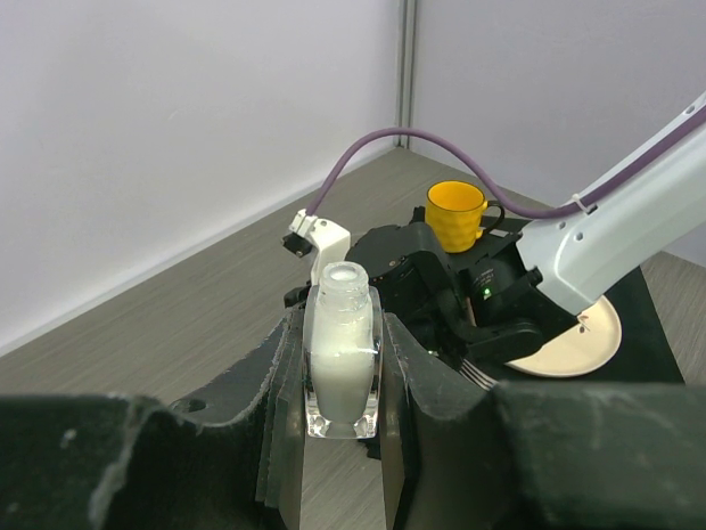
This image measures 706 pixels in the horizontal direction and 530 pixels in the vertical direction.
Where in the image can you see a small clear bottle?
(342,373)

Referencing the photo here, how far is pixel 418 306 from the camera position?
1.088ft

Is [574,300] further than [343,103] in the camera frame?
No

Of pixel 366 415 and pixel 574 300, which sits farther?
pixel 574 300

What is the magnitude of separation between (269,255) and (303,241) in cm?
35.4

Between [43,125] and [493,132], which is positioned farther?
[493,132]

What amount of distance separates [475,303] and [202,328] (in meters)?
0.41

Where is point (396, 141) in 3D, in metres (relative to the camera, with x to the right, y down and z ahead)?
(0.102, -0.287, 1.045)

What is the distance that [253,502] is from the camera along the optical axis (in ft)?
0.24

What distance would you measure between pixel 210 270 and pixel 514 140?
0.61m

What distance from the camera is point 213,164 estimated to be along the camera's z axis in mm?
732

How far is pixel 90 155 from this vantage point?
589mm

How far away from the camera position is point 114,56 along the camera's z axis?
56.0 cm

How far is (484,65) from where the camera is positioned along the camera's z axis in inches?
32.69

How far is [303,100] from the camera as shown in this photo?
31.89 inches

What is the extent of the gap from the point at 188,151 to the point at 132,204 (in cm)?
11.7

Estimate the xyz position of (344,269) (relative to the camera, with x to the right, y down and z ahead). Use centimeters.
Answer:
(-0.2, 0.1, 11.7)

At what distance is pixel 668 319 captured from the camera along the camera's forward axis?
0.60 meters
